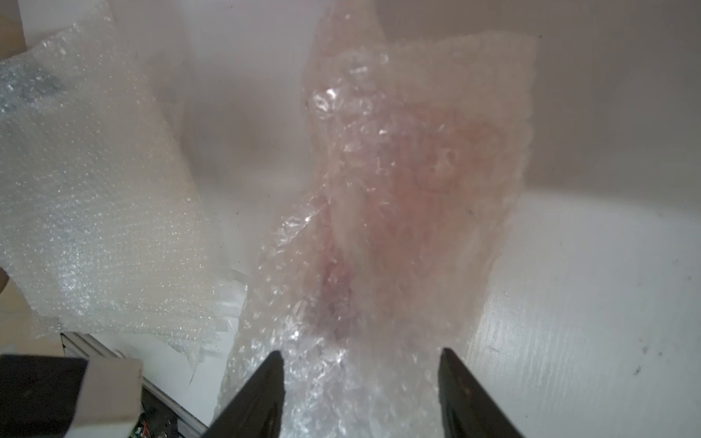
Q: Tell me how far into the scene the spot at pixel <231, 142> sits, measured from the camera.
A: 23.7 cm
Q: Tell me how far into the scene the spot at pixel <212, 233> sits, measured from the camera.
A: 26.9 cm
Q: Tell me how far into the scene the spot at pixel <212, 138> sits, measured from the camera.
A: 24.8 cm
